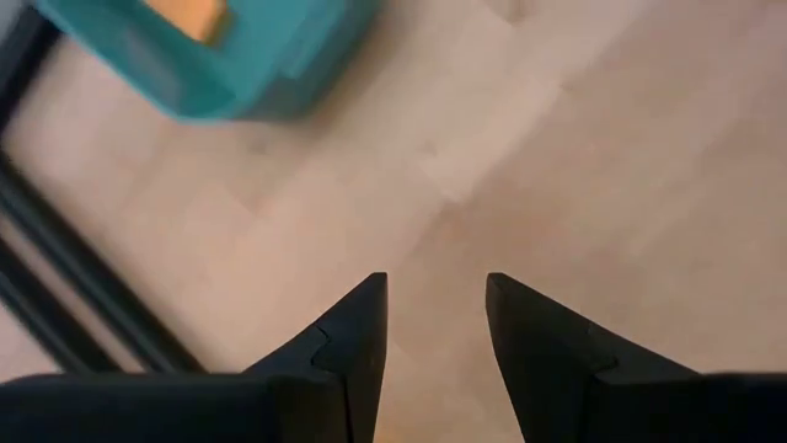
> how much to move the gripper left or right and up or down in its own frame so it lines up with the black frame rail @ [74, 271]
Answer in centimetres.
Shift 24.6 cm left and 7.4 cm down.
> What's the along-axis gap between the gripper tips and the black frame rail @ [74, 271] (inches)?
6.3 in in the pointing direction.
